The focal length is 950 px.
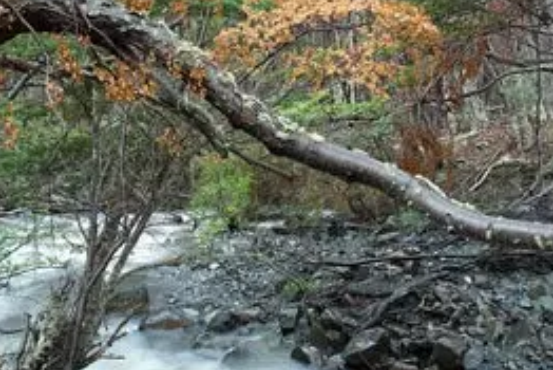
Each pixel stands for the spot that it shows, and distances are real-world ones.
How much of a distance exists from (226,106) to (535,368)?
4.87 m

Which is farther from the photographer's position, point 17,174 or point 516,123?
point 516,123

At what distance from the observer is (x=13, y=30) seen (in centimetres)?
469

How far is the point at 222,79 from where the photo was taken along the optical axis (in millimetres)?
4334

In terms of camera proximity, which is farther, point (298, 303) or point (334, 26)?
point (298, 303)

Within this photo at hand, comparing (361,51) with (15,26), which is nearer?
(15,26)

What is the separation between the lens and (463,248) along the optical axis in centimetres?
1153

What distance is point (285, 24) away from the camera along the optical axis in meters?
7.98

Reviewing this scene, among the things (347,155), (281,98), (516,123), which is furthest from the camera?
(516,123)

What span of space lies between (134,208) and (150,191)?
0.21m

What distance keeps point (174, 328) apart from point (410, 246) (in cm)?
352

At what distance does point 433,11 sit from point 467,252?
9.22ft

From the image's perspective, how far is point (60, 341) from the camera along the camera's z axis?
6.58 meters

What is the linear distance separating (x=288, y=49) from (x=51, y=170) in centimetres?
254

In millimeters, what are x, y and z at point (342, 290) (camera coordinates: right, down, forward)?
(709, 1119, 10174)

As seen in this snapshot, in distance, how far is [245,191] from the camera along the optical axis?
1191cm

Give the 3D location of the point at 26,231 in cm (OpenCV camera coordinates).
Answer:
(-220, 41, 845)

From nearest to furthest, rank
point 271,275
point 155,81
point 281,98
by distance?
point 155,81 → point 281,98 → point 271,275

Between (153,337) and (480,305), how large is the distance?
3.41 metres

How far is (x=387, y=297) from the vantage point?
31.6ft

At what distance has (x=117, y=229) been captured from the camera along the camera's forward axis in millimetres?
6603

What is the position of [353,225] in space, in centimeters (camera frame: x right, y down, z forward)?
(118, 61, 1454)

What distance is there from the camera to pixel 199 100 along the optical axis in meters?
4.62
